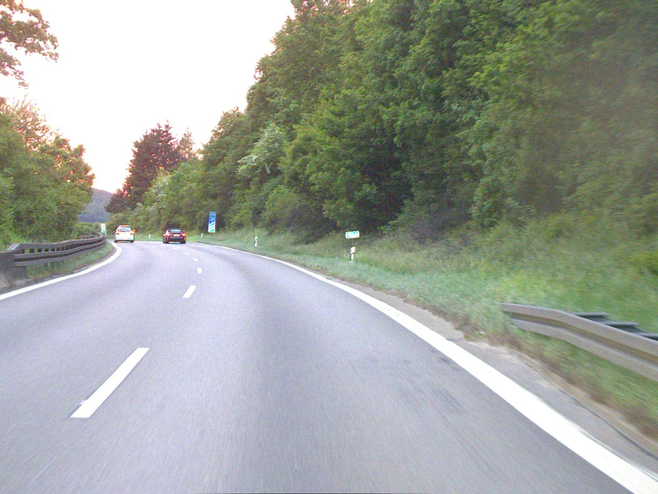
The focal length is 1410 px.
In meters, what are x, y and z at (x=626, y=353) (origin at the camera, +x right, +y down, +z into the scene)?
(2.52, 0.90, 11.99)

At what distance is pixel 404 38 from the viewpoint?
6451cm

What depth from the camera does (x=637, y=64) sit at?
111 feet

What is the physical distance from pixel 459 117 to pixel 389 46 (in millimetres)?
11071

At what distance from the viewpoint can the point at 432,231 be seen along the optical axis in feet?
182

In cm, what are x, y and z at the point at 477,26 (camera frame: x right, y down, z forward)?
(568, -836, 5403)

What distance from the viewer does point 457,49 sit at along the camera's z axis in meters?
54.4

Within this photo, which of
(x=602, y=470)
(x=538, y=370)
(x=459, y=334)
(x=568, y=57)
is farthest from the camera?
(x=568, y=57)

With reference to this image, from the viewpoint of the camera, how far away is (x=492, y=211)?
4549cm

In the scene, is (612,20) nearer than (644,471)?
No

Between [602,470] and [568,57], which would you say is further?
[568,57]

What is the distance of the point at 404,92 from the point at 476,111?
1095cm

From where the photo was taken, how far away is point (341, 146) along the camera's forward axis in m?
67.8

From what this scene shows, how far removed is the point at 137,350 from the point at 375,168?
51713mm

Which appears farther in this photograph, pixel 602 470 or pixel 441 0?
pixel 441 0

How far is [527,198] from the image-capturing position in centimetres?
4365

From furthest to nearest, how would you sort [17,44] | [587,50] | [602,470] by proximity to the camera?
[17,44], [587,50], [602,470]

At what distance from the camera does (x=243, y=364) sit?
1565 centimetres

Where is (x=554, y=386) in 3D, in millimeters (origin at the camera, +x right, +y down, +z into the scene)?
(2256, 1384, 14159)

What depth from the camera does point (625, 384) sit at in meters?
11.9

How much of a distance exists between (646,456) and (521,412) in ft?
6.92

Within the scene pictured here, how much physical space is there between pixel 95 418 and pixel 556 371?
5258 millimetres

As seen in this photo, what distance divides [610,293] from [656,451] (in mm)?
11349
